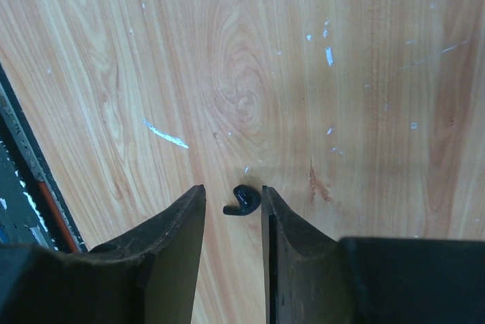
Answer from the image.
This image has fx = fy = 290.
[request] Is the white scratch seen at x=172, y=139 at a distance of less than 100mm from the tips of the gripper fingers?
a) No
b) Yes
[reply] b
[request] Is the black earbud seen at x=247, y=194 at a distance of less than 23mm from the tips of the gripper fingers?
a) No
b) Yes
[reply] a
